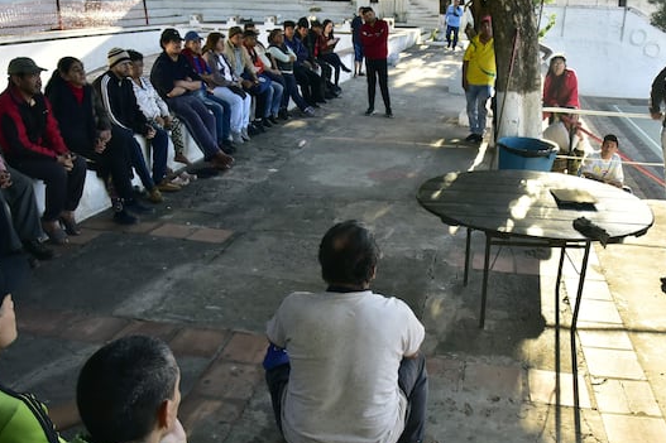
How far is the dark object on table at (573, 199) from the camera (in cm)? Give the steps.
Edges: (553, 199), (596, 200)
Real span ≈ 25.6 cm
Span in the image = sqrt((596 - 553)^2 + (200 - 199)^2) = 43 px
Focal length ≈ 620 px
Distance = focal length * real span / span in the image = 620 * 25.6 / 43 = 369.1 cm
